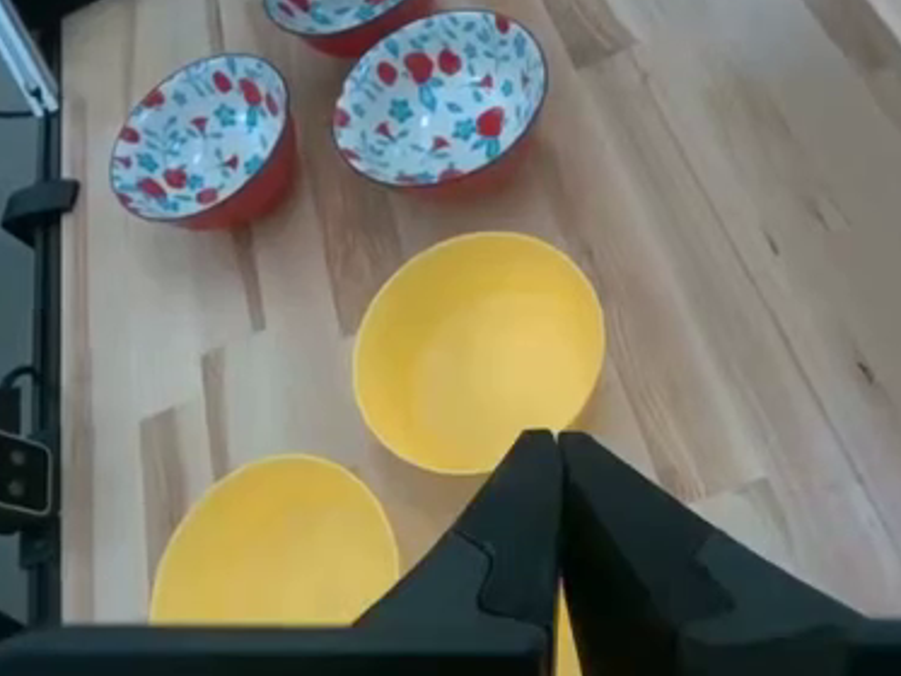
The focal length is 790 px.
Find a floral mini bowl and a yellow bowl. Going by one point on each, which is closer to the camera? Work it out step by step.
Floral mini bowl: at (204, 153), depth ≈ 50.9 cm
Yellow bowl: at (479, 353), depth ≈ 40.3 cm
Comparison: 40.3 < 50.9
Closer: yellow bowl
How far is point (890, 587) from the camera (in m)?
0.31
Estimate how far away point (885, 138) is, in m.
0.39
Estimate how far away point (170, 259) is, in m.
0.50
